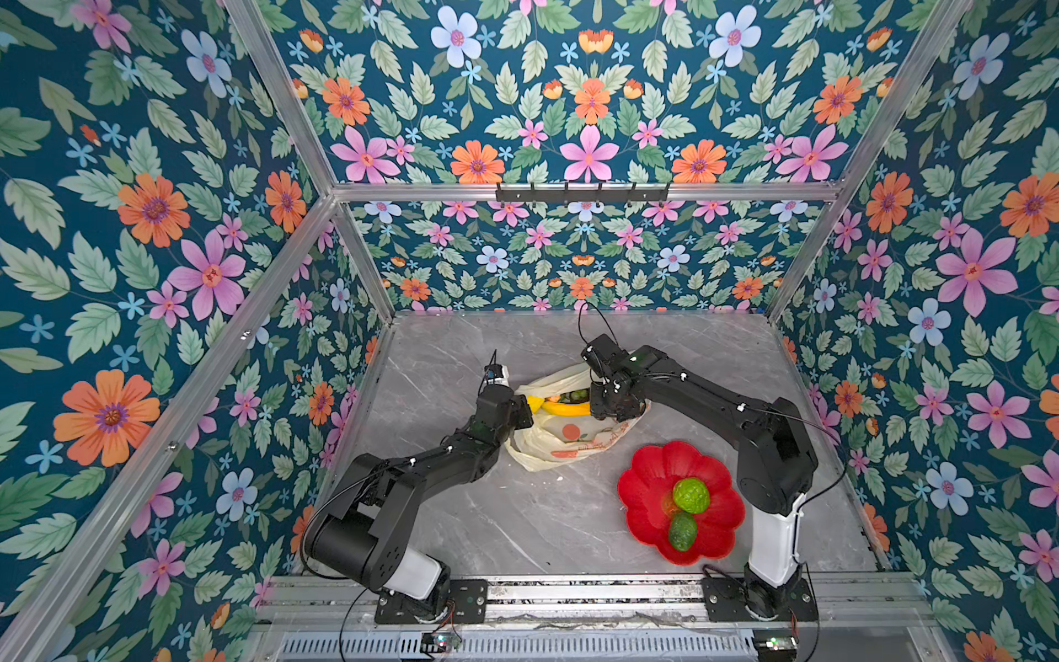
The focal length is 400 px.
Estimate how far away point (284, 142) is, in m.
0.821
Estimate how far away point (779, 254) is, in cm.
110.8
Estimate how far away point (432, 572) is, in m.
0.637
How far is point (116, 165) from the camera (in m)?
0.518
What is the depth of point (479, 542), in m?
0.828
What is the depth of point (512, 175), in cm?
93.4
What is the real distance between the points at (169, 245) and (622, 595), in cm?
94.6
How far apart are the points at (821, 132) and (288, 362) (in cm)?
122.7
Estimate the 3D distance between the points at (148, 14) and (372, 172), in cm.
39.8
